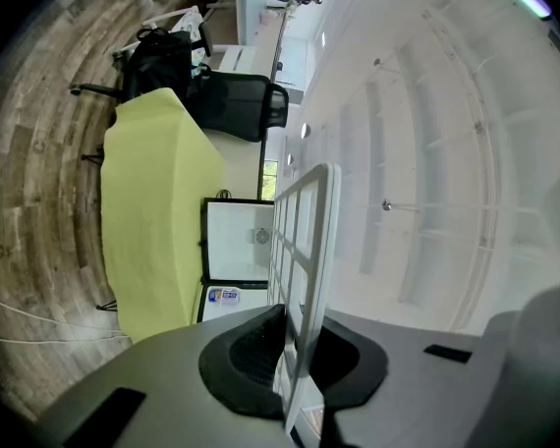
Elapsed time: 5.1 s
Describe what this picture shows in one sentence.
A sideways wide-angle view of a room shows a white grid-like rack held by a dark gripper, with a table covered in a yellow-green cloth, a black chair and a wood-look floor beyond it.
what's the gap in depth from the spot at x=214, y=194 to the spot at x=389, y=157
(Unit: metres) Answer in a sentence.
The spot at x=389, y=157 sits 1.53 m further back.
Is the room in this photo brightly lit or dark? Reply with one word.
Bright
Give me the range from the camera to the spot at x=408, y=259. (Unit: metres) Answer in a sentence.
The depth is 1.84 m.
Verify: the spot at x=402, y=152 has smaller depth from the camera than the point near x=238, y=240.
no
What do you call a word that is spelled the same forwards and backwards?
A palindrome
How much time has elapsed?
5.1 s
